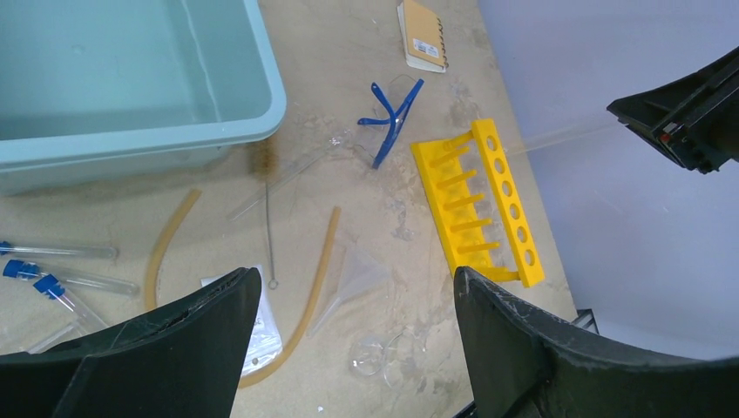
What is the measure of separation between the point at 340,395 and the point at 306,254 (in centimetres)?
15.6

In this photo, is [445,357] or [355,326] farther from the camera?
[445,357]

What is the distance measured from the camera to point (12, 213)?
28.3cm

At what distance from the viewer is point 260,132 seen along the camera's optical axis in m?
0.255

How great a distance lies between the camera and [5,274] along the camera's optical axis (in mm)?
270

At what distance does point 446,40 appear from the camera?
25.33 inches

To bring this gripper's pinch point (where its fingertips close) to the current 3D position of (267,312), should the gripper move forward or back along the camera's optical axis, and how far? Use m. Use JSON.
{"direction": "forward", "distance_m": 0.228}

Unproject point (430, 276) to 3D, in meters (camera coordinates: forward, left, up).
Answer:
(0.510, -0.076, -0.087)

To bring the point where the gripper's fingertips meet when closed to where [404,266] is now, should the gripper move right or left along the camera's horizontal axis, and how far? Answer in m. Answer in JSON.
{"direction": "right", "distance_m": 0.046}

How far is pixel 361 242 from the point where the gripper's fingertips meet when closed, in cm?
30.9

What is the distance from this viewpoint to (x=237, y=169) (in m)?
0.389

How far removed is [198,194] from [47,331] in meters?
0.155

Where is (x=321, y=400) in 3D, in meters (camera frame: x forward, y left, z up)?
(0.388, 0.056, -0.195)

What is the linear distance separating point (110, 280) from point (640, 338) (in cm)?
79.6

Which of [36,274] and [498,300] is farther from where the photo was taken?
[36,274]

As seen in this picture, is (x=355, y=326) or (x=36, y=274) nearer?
(x=36, y=274)

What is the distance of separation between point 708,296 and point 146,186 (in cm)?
75.0

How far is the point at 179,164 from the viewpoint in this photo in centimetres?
33.8

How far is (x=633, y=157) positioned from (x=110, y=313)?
712 millimetres

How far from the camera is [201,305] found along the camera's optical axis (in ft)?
0.327

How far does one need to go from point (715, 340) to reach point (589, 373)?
712 mm

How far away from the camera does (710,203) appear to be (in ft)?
1.732

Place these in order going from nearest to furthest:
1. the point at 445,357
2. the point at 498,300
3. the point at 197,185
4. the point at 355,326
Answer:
the point at 498,300
the point at 197,185
the point at 355,326
the point at 445,357

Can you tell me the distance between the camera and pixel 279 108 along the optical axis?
0.878 feet

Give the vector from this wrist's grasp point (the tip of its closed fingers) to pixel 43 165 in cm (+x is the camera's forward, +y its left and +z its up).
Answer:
(4.3, 16.4, 5.0)

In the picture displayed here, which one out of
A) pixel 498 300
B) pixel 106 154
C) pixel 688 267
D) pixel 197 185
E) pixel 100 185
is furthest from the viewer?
pixel 688 267

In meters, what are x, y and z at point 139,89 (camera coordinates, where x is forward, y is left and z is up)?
(0.349, 0.222, 0.116)
